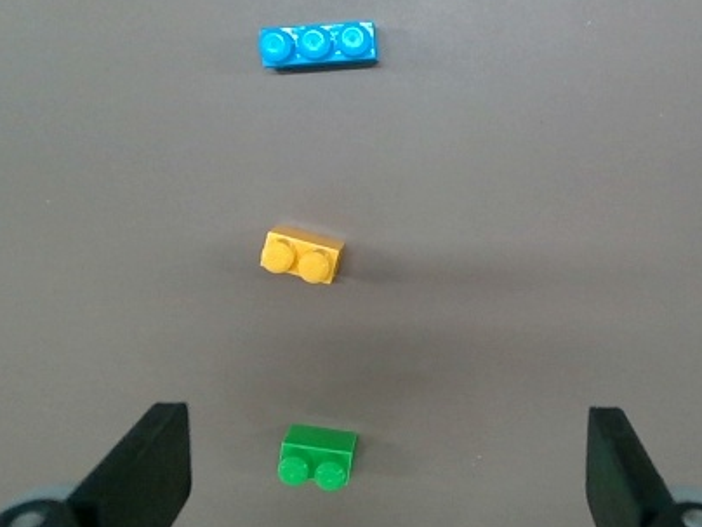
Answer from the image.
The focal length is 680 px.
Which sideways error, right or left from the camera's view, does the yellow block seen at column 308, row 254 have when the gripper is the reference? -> Left
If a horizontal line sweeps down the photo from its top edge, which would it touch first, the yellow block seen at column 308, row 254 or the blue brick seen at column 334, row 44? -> The blue brick
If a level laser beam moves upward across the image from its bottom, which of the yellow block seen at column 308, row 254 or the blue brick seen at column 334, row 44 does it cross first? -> The yellow block
